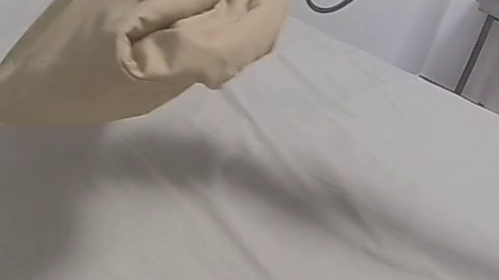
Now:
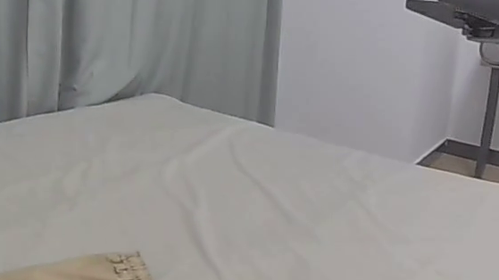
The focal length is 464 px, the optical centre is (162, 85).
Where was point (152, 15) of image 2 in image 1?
out of view
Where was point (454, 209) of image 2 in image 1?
[467, 125]
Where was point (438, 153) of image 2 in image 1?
hidden
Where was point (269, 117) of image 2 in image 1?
hidden
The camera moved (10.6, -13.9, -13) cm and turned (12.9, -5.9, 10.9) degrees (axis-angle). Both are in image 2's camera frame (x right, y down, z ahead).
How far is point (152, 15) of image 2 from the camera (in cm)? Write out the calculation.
In image 1: out of view, so can't triangulate
Depth ≈ 181.7 cm
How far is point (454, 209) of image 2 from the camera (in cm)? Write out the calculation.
In image 1: (467, 125)
Lens distortion: too large to triangulate
Depth ≈ 90.9 cm
